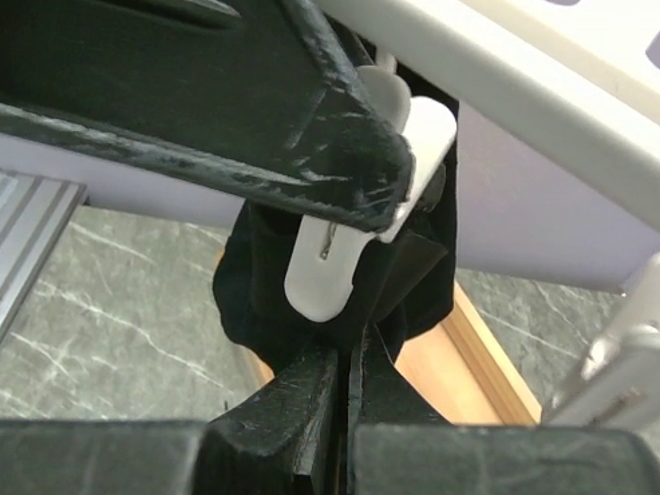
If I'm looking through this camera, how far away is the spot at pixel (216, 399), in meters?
0.498

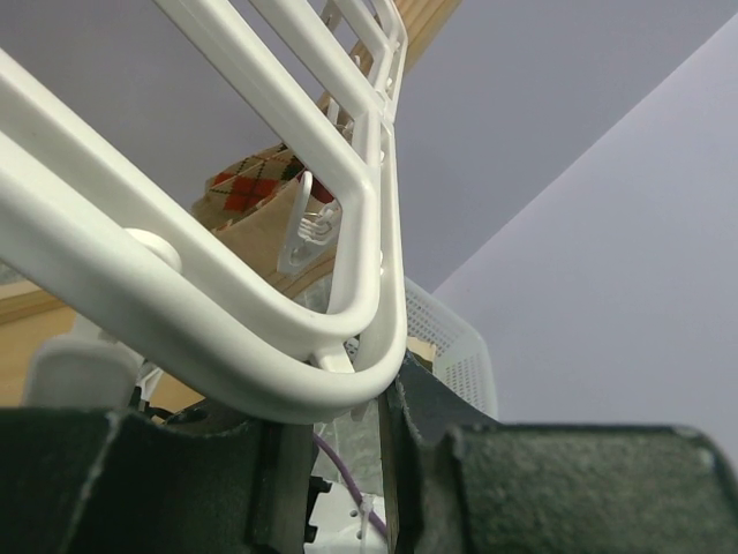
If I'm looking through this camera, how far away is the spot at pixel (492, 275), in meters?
1.024

